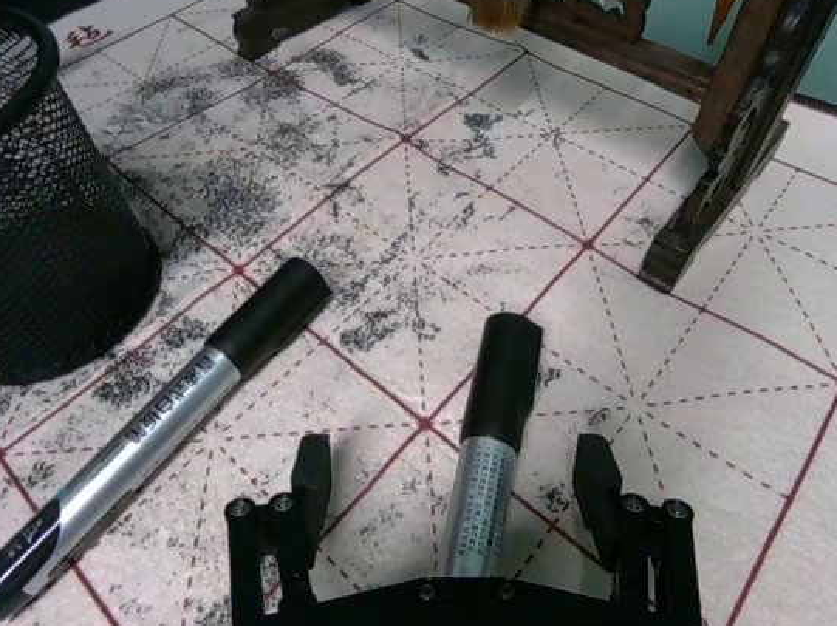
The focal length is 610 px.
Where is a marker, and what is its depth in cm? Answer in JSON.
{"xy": [265, 323], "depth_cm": 21.5}
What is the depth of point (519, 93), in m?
0.318
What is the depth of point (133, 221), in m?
0.236
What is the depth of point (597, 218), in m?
0.260
